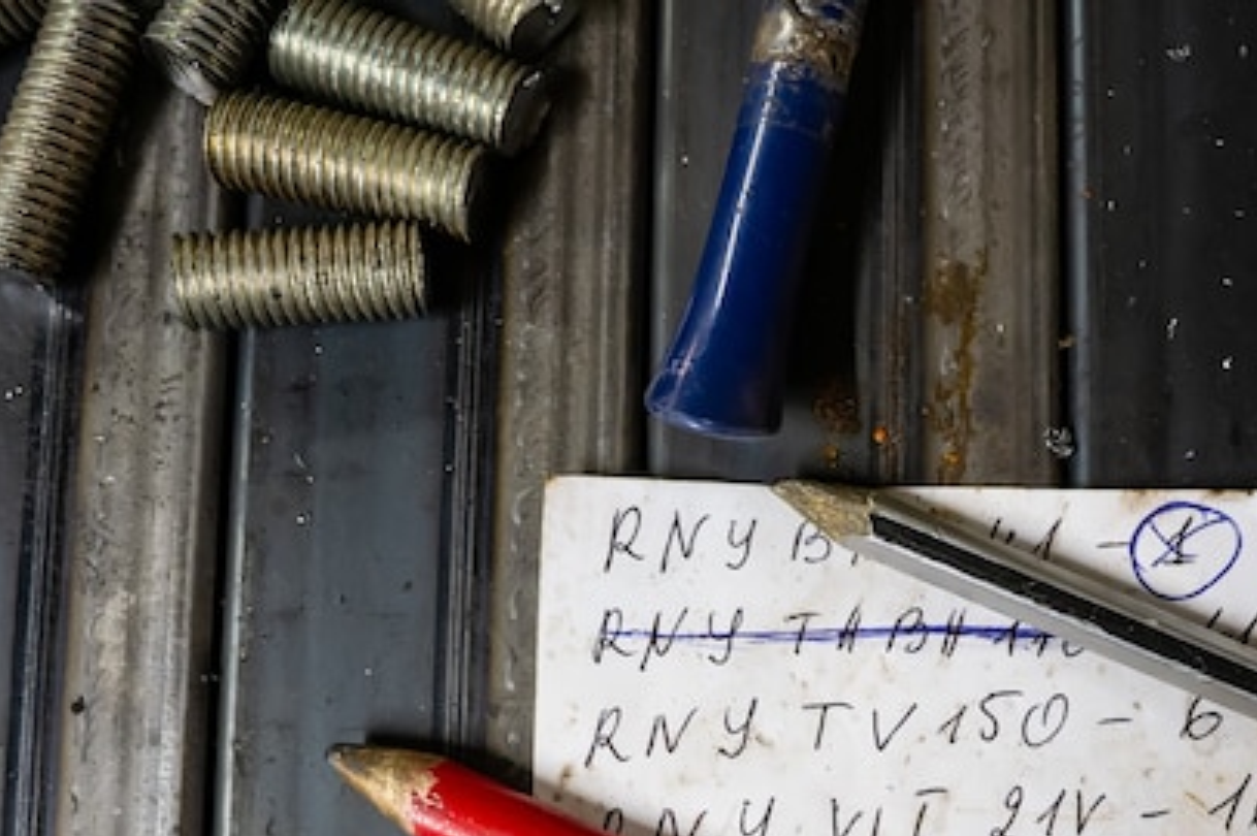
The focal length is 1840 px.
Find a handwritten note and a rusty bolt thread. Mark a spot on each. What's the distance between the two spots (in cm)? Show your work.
Handwritten note: at (986, 800), depth: about 22.2 cm
Rusty bolt thread: at (345, 162), depth: about 21.7 cm
Gap in the image plane: about 10.8 cm
Depth gap = 22.2 - 21.7 = 0.5 cm
Total distance = sqrt(gap in the image plane^2 + depth gap^2) = sqrt(10.8^2 + 0.5^2) = 10.8 cm
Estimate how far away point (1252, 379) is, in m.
0.223
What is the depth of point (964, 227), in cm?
22.3
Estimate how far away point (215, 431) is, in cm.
22.3
